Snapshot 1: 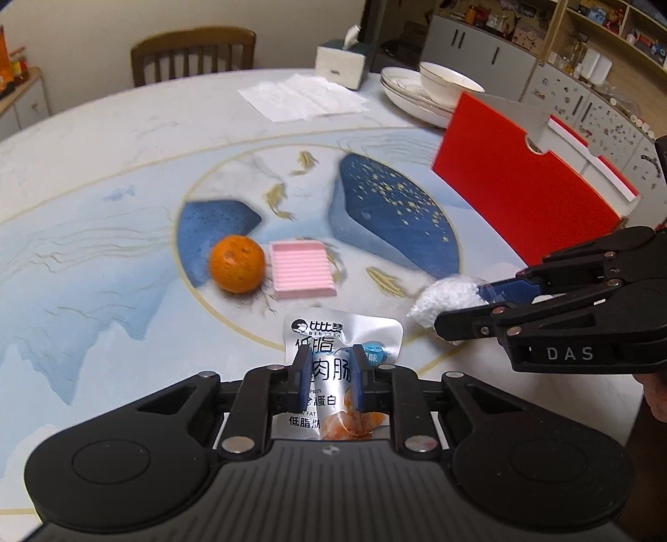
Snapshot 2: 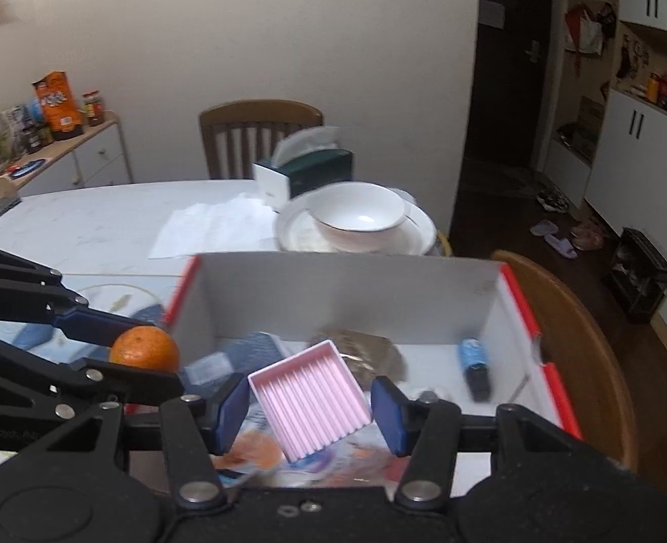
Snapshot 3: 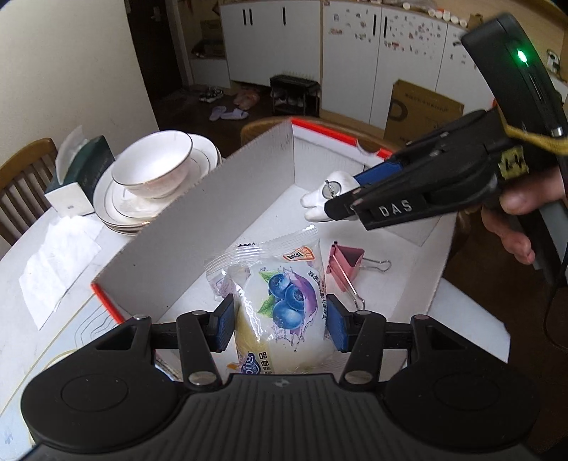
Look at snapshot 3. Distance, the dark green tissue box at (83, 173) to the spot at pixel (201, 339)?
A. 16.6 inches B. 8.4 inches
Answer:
A
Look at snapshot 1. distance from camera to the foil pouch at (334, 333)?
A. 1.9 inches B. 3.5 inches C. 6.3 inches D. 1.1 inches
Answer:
C
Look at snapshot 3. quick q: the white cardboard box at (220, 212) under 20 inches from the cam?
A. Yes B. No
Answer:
A
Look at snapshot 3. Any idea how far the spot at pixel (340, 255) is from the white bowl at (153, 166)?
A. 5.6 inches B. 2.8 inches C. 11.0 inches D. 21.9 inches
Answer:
C
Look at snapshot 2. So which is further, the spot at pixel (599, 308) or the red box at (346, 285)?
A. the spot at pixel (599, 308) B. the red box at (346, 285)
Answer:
A
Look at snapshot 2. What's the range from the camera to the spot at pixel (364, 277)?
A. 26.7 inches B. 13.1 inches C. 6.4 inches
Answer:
B
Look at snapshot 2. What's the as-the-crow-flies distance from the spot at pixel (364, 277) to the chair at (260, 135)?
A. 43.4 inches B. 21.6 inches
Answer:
A
